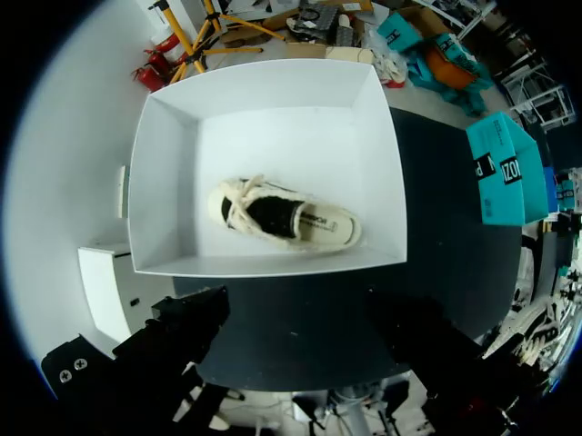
**Question:** Report the depth value at point x=306, y=361. Give it in mm.
**Answer:** Its depth is about 348 mm.

**Question:** I'd like to know how much farther point x=187, y=191 is than point x=227, y=190 from where the camera is. Give it in mm.
**Answer:** Roughly 72 mm.

**Question:** How far does point x=319, y=240 lie from the point of view of this shot, in mm?
**Answer:** The camera is 319 mm from point x=319, y=240.

**Question:** Depth to point x=373, y=243, please. Give it in mm.
**Answer:** 307 mm or so.

**Question:** At what distance from the camera does point x=241, y=327 appear, in mm?
**Answer:** It's roughly 346 mm from the lens.

